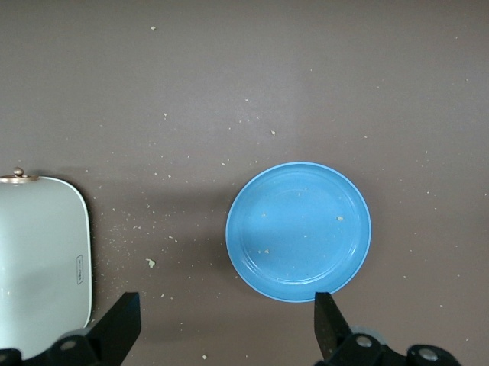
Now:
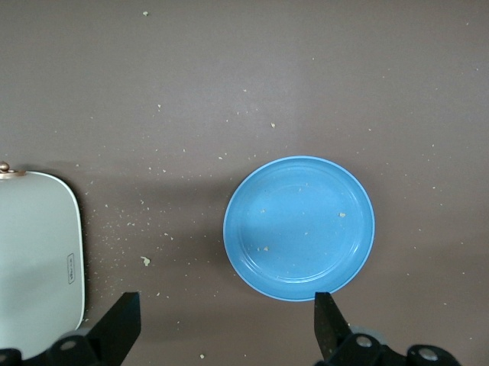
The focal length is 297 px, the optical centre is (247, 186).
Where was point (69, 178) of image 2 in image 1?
[79, 183]
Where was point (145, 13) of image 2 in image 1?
[153, 28]
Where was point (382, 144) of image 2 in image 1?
[378, 151]
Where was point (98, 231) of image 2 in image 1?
[105, 234]
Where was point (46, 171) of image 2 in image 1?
[57, 176]
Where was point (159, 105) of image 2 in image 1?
[165, 114]
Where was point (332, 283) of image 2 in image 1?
[331, 284]
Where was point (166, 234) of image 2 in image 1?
[170, 237]
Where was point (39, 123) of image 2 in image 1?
[51, 131]
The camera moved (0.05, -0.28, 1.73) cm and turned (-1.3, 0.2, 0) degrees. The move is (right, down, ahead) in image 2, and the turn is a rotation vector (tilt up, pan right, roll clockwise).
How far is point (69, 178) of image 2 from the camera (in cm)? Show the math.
Same point in image 1: (79, 183)
Lens distortion: small
Without the rotation = (79, 183) rotated by (1.3, -0.2, 0) degrees = (78, 176)
Disparity in x = 78 − 69 = 9 px, too small to triangulate
Estimated depth ≈ 38.9 cm
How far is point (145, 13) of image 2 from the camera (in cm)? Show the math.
Same point in image 1: (153, 28)
Lens distortion: small
Without the rotation = (153, 28) rotated by (1.3, -0.2, 0) degrees = (151, 19)
Disparity in x = 151 − 145 = 6 px, too small to triangulate
Estimated depth ≈ 36.3 cm
